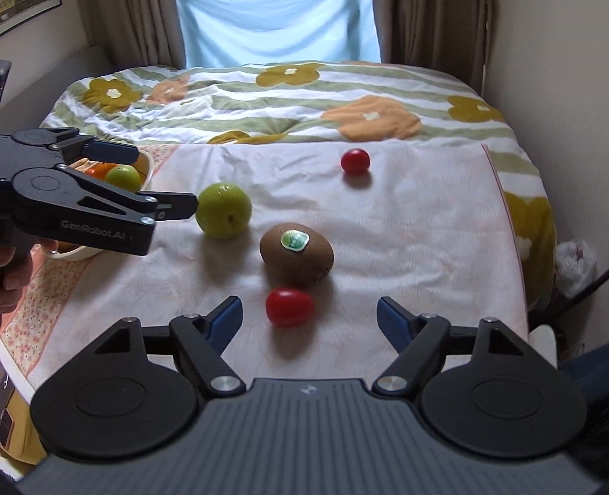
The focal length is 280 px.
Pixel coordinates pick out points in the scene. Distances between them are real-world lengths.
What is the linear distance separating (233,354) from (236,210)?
12.3 cm

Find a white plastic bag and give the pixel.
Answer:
[575, 263]

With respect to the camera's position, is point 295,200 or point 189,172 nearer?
point 295,200

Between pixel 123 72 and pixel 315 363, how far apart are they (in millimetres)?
1664

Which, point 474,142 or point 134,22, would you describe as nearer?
point 474,142

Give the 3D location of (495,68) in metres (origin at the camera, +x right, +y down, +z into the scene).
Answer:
(0.837, -0.736, 0.890)

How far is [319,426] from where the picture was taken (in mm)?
43

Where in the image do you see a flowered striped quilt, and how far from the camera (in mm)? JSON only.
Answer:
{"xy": [289, 110], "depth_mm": 816}

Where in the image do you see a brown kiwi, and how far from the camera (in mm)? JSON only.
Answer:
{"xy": [297, 259], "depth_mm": 209}

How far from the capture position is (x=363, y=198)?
28.8 centimetres

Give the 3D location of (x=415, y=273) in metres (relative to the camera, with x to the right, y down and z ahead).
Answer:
(0.091, 0.033, 0.225)

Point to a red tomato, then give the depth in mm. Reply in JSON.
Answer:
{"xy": [289, 307], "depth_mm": 197}

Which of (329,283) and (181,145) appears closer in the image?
(329,283)

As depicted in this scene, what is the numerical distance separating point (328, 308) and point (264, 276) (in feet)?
0.201

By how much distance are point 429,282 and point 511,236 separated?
10.8 centimetres

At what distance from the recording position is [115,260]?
0.260m

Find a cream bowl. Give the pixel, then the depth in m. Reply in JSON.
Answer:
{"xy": [149, 168], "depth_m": 0.317}

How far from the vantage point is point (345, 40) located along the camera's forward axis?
1.255m

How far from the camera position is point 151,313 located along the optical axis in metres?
0.219

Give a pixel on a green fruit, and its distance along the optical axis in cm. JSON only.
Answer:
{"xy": [123, 177], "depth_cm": 28.6}

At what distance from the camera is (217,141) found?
2.475 feet

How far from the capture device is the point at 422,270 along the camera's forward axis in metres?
0.227

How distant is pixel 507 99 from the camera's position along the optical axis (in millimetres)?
849
